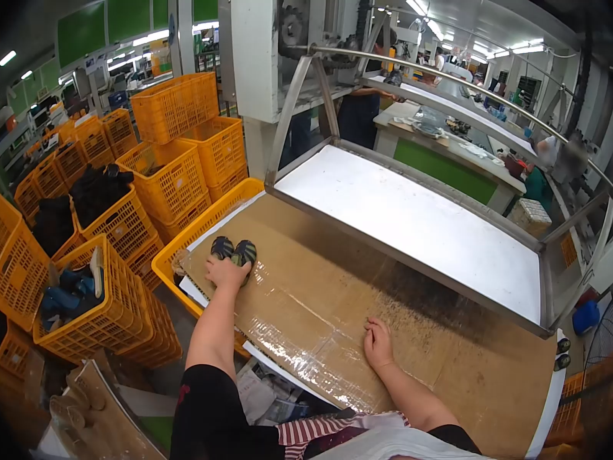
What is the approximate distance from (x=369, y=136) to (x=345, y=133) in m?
0.21

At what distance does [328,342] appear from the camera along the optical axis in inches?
20.87

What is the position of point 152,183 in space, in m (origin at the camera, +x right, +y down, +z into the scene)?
(-0.949, -0.284, 1.209)

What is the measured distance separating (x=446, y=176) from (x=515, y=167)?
753 millimetres

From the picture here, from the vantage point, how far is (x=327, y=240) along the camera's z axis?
0.76 m

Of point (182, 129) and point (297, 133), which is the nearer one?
point (182, 129)

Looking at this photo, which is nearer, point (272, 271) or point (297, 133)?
point (272, 271)

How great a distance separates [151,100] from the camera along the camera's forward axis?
113.3cm

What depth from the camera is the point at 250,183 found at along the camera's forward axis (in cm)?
106.9

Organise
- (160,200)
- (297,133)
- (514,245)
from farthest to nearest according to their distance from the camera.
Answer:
(297,133)
(160,200)
(514,245)

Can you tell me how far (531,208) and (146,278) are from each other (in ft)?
9.92

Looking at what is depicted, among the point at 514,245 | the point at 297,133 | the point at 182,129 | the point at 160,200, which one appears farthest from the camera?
the point at 297,133

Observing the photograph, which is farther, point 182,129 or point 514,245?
point 182,129

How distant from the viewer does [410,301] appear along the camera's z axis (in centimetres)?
60.5

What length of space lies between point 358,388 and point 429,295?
0.34m

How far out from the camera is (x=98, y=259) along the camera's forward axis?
728 millimetres

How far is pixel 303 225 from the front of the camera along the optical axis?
2.646ft

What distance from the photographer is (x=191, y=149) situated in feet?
4.40

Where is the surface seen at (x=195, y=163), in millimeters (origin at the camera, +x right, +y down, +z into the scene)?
(-764, -453, 1457)

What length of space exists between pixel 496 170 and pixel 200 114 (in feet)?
8.02

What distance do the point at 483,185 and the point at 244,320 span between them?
193.2 centimetres

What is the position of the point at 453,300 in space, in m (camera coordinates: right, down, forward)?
(0.447, 0.216, 0.594)

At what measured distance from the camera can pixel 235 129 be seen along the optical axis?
5.501ft
